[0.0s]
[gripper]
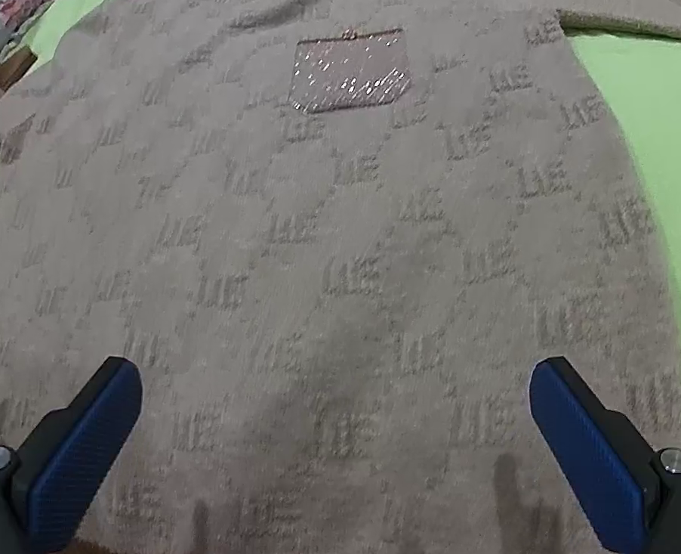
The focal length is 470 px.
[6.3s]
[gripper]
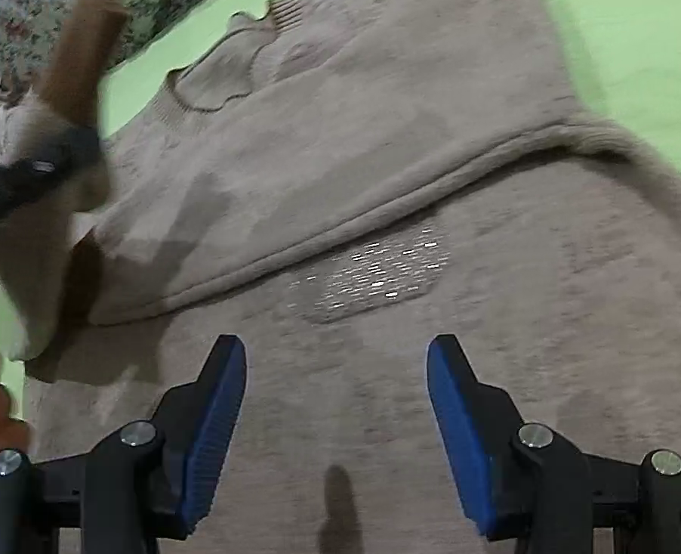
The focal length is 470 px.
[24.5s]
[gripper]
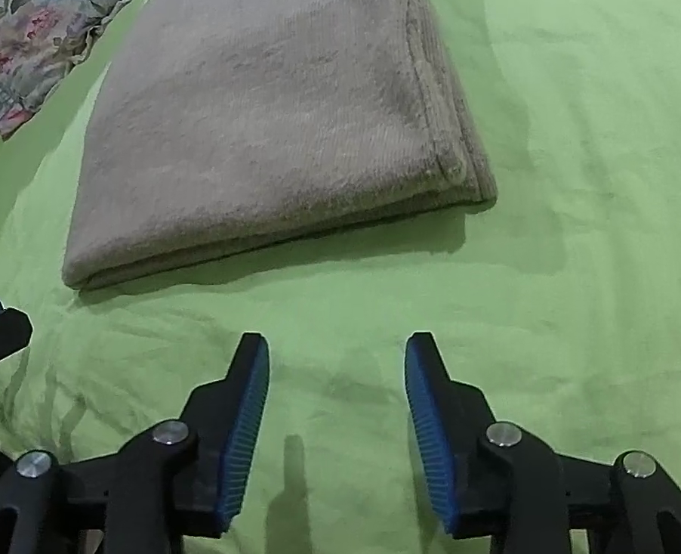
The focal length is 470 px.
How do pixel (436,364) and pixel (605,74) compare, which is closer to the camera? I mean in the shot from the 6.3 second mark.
Pixel (436,364), I think.
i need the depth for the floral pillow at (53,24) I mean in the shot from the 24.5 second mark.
50.7 cm.
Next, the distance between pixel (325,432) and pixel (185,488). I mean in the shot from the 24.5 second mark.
approx 9.9 cm
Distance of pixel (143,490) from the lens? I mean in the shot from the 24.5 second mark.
Estimated at 6.7 cm.
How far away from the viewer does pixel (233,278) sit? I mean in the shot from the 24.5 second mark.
That's 21.6 cm.
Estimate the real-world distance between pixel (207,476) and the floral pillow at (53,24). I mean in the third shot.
70.0 cm
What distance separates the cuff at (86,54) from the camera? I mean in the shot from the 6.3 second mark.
Estimated at 19.1 cm.
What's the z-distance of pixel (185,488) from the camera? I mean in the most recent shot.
Pixel (185,488) sits about 7.2 cm away.
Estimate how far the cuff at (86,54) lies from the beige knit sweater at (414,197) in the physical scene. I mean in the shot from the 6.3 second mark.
About 17.9 cm.
